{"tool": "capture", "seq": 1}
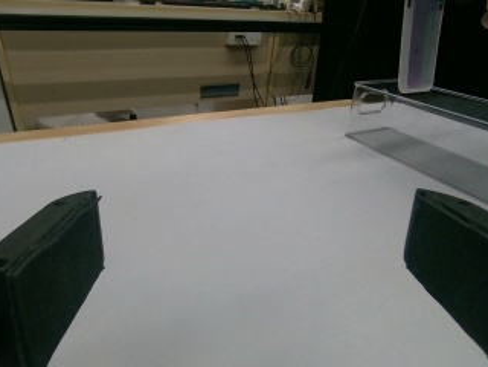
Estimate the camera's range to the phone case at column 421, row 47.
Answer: 401 mm
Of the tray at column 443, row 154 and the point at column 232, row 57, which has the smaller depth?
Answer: the tray at column 443, row 154
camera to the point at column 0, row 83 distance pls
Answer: 1146 mm
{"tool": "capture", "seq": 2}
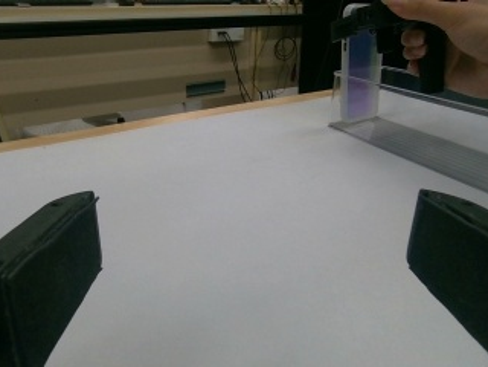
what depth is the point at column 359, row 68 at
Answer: 460 mm
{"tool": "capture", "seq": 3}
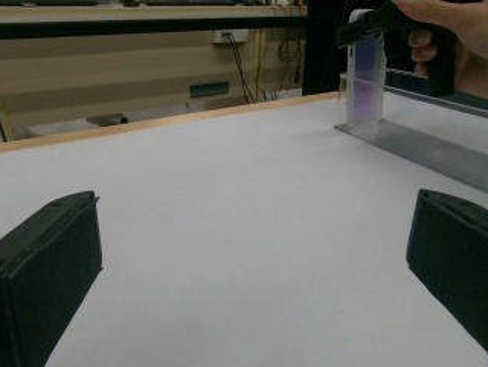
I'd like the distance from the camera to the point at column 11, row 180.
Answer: 316 mm
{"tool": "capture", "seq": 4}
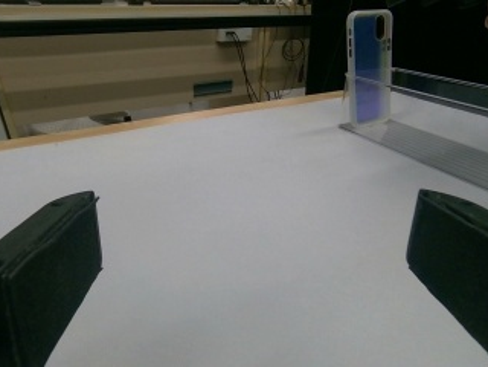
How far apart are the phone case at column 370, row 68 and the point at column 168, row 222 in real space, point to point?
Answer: 354 mm
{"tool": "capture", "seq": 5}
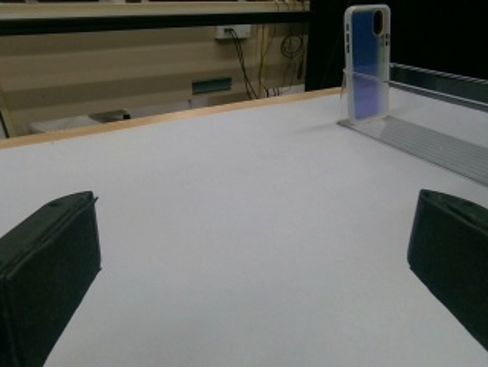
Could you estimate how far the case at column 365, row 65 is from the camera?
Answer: 451 mm
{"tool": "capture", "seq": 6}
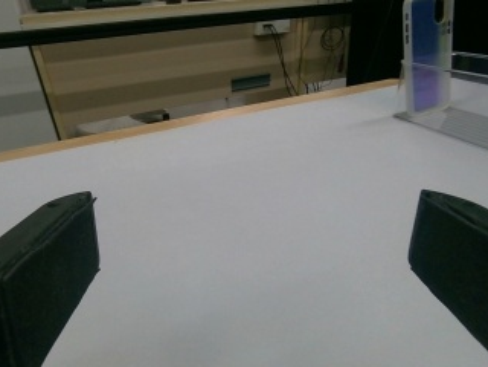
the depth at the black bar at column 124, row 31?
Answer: 1002 mm
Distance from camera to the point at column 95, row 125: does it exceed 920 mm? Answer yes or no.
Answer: yes
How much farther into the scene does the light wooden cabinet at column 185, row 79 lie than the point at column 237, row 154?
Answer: 1100 mm
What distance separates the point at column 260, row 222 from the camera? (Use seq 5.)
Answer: 266 mm
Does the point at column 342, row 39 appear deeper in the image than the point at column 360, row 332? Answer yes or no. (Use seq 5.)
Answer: yes
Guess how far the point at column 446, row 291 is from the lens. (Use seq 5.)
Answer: 88 mm
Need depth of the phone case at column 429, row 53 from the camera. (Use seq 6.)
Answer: 445 mm
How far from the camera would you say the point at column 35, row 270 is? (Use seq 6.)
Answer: 61 mm
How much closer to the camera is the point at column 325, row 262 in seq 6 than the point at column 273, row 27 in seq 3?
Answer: 1092 mm
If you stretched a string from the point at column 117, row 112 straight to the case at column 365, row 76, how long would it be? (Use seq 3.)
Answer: 1236 mm
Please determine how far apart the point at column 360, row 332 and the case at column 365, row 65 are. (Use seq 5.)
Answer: 372 mm
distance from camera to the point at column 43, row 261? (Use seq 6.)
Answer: 63 mm
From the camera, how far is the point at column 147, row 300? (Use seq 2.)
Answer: 196 mm
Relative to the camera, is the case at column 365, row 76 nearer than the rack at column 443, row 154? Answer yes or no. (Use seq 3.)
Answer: no
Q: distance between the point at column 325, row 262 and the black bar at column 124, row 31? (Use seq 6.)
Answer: 1031 mm
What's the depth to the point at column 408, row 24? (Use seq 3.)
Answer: 372 mm
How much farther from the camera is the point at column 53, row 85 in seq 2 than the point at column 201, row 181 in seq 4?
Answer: 931 mm
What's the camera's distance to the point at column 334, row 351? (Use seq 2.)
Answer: 175 mm
